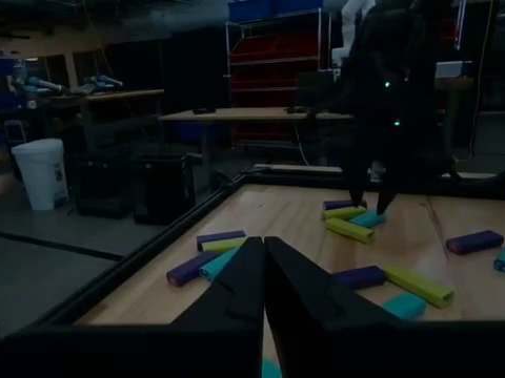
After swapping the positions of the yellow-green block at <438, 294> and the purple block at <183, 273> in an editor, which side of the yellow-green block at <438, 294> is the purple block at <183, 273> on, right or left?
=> right
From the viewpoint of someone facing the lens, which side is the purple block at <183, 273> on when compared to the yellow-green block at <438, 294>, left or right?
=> right
